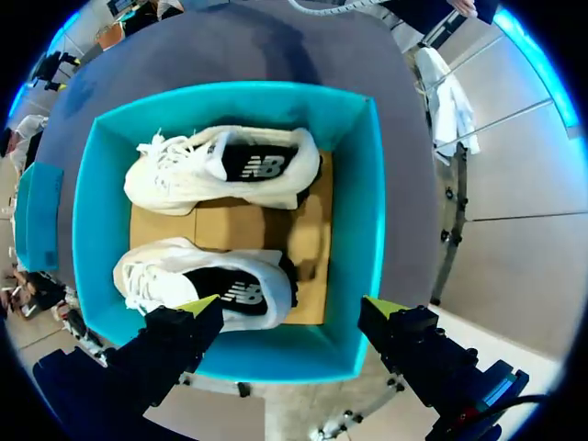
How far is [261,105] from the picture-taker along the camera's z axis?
7.27 inches

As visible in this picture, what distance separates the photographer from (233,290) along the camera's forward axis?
9.35 inches

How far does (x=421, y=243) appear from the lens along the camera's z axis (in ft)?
1.032

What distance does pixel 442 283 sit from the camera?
3.821 ft

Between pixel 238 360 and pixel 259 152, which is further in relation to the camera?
pixel 259 152

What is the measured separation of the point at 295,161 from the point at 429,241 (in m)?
0.319

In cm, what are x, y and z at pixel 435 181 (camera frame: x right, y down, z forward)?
(30.4, -9.2, 32.2)

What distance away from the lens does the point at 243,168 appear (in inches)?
9.58

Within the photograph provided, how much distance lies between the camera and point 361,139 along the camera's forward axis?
187mm

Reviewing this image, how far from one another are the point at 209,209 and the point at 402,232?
331 millimetres

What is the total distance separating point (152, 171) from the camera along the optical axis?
0.629 feet

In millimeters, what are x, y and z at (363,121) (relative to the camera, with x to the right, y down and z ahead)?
(77, -112, 179)

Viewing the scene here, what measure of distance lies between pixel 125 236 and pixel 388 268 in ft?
1.544

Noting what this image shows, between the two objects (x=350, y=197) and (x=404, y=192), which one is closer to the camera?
(x=350, y=197)

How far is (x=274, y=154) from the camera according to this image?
9.57 inches

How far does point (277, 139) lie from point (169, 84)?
13.33 inches

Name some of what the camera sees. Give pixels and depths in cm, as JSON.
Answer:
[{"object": "shoebox", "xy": [363, 203], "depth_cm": 18.6}]

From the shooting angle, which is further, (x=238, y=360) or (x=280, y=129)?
(x=280, y=129)
